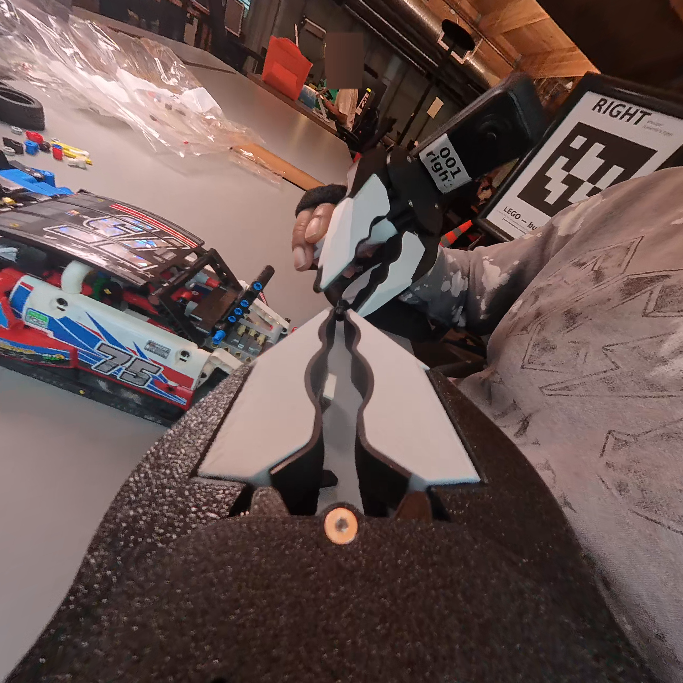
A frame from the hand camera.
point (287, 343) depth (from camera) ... 10.8 centimetres
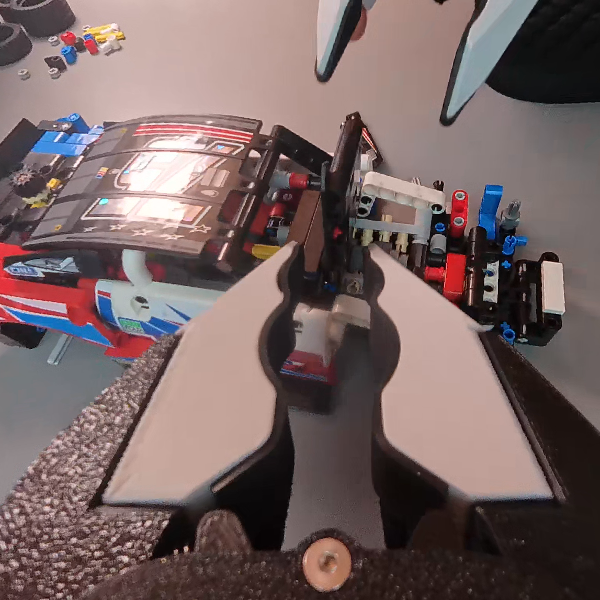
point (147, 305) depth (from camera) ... 16.9 centimetres
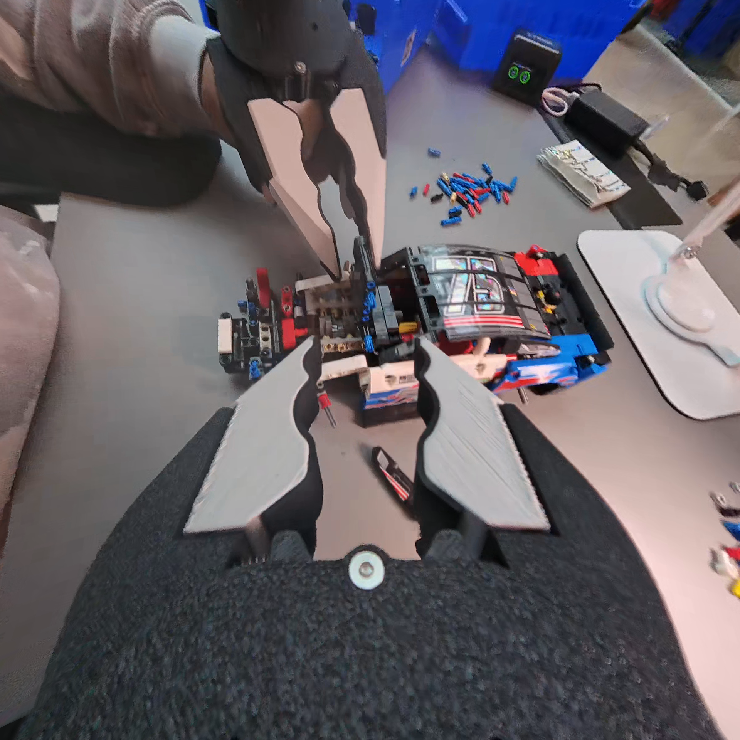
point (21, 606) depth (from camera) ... 15.2 centimetres
